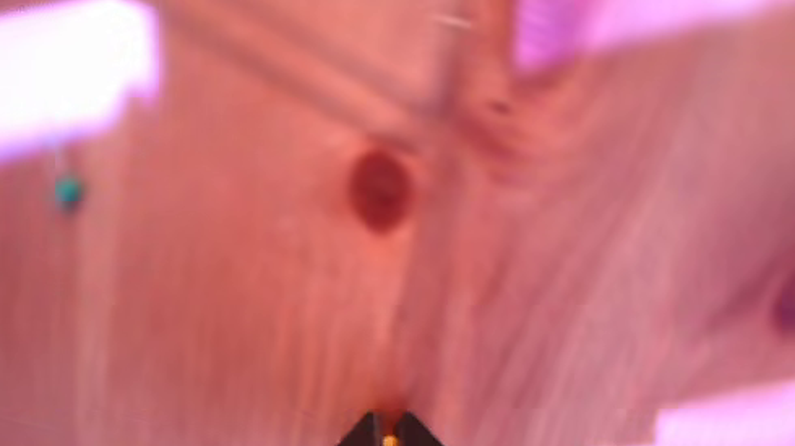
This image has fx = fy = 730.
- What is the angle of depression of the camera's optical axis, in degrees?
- Approximately 73°.
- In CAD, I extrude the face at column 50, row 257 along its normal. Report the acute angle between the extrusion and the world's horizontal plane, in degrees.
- Approximately 90°.
